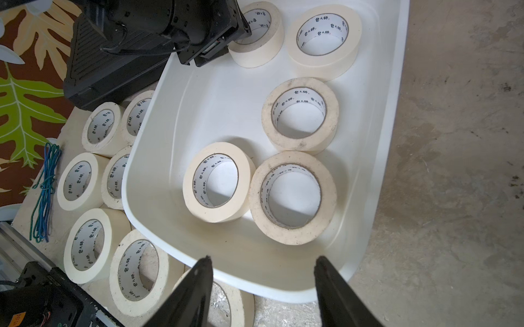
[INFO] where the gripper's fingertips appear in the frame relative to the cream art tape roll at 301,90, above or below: below
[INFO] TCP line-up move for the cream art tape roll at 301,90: right by 2.4 in / up by 2.2 in
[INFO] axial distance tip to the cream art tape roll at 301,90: 9.5 in
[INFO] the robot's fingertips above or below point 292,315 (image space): above
